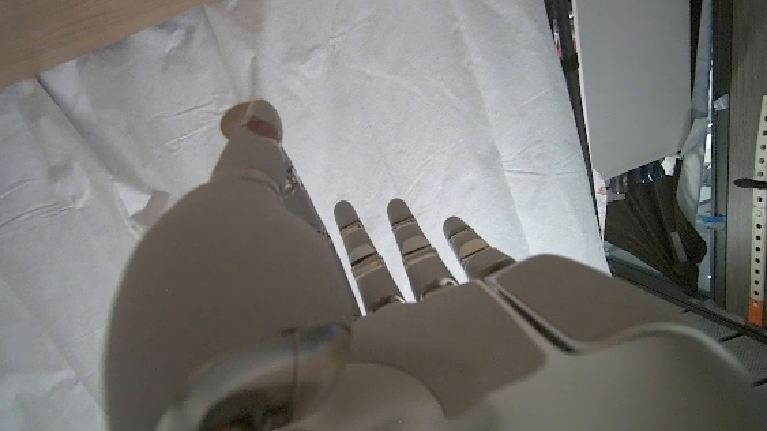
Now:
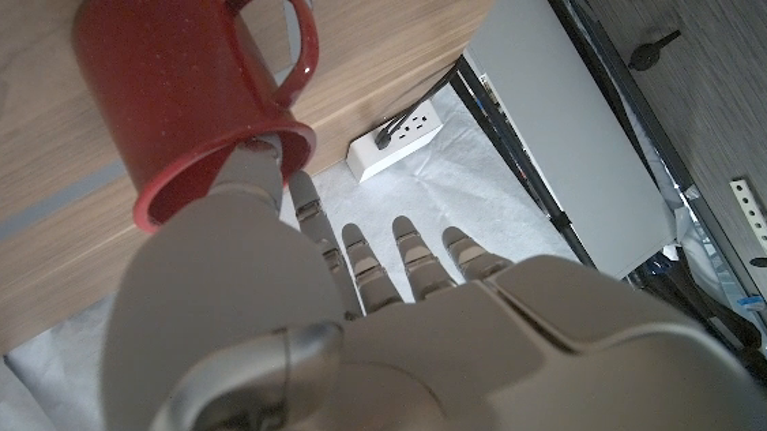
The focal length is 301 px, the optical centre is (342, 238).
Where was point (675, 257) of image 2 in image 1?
[670, 170]
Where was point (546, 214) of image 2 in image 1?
[558, 52]
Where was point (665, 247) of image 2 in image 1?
[666, 158]
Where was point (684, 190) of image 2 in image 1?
[715, 98]
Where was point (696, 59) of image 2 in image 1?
out of view
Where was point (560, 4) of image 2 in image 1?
out of view
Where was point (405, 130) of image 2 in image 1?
out of view
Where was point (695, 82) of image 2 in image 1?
out of view
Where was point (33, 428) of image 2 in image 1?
[73, 149]
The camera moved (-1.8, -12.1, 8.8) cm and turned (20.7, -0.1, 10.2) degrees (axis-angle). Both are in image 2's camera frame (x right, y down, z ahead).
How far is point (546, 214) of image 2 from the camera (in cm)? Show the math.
Match in image 1: (558, 52)
Lens distortion: small, but non-square pixels can throw off triangulation
Depth by eye ≈ 53.8 cm
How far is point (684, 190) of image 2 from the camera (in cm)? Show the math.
Match in image 1: (715, 98)
Lens distortion: small, but non-square pixels can throw off triangulation
Depth by eye ≈ 130.1 cm
